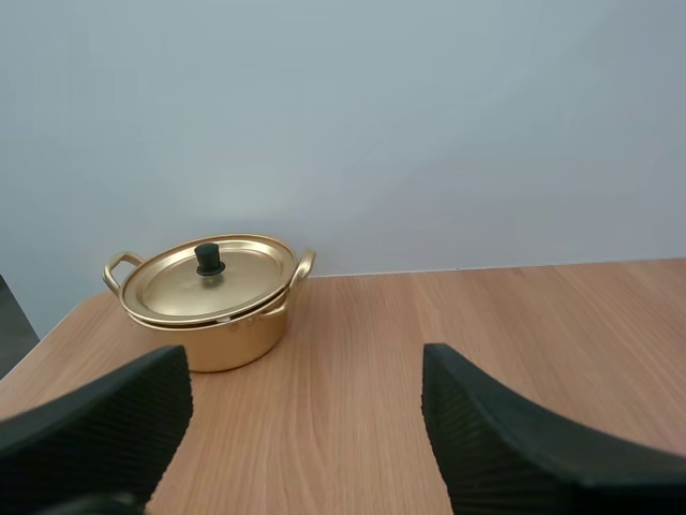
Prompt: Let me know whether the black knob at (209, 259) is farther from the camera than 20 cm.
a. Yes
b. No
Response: a

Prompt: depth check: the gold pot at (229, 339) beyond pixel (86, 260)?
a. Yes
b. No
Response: b

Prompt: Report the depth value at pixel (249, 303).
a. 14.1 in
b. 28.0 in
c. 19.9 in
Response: a

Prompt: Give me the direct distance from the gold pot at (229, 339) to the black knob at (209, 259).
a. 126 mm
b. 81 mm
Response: b

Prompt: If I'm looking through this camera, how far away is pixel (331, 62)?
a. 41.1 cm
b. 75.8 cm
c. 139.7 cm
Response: a

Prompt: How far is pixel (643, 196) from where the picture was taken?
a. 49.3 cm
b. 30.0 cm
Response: a

